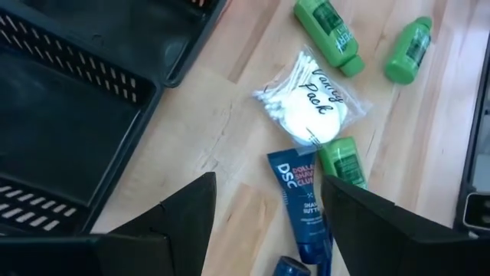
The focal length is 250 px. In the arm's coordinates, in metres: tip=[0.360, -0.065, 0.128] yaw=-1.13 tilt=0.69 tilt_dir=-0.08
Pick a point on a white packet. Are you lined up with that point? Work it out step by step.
White packet: at (313, 111)
Spot straight below the gripper: (208, 191)
Error right in the picture ~ 0.086 m
Error up in the picture ~ 0.072 m
Picture right, in the arm's axes = (cos(yaw), sin(yaw)) = (cos(-1.13), sin(-1.13)) = (0.427, -0.904)
Picture up, in the arm's axes = (-sin(yaw), cos(yaw)) = (0.904, 0.427)
Move = error right * picture right + error up * picture up = 0.086 * (0.427, -0.904) + 0.072 * (0.904, 0.427) = (0.102, -0.047) m
Goal = tip + move = (0.360, -0.065) + (0.102, -0.047) = (0.462, -0.112) m
Distance to move = sqrt(0.102**2 + (-0.047)**2) = 0.112 m
Lined up (within 0.02 m)? 0.112 >= 0.02, so no
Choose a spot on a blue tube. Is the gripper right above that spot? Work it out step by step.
Blue tube: at (301, 200)
Spot straight below the gripper: (208, 191)
Error right in the picture ~ 0.075 m
Error up in the picture ~ -0.008 m
Picture right, in the arm's axes = (cos(yaw), sin(yaw)) = (cos(-1.13), sin(-1.13)) = (0.427, -0.904)
Picture up, in the arm's axes = (-sin(yaw), cos(yaw)) = (0.904, 0.427)
Move = error right * picture right + error up * picture up = 0.075 * (0.427, -0.904) + (-0.008) * (0.904, 0.427) = (0.025, -0.071) m
Goal = tip + move = (0.360, -0.065) + (0.025, -0.071) = (0.385, -0.136) m
Distance to move = sqrt(0.025**2 + (-0.071)**2) = 0.075 m
Lined up (within 0.02 m)? 0.075 >= 0.02, so no
